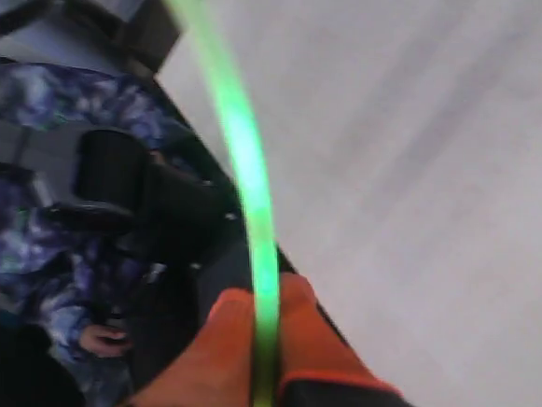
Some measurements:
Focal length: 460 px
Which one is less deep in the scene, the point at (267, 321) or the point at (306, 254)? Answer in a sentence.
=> Of the point at (267, 321) and the point at (306, 254), the shallower in depth is the point at (267, 321).
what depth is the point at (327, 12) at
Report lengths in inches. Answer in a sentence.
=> Along the camera's viewing axis, the point at (327, 12) is 21.2 inches out.
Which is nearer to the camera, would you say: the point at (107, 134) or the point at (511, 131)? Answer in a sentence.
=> Depth-wise, of the point at (107, 134) and the point at (511, 131), the nearer is the point at (511, 131).
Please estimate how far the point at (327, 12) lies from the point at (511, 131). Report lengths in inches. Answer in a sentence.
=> The vector from the point at (327, 12) to the point at (511, 131) has a length of 11.5 inches.
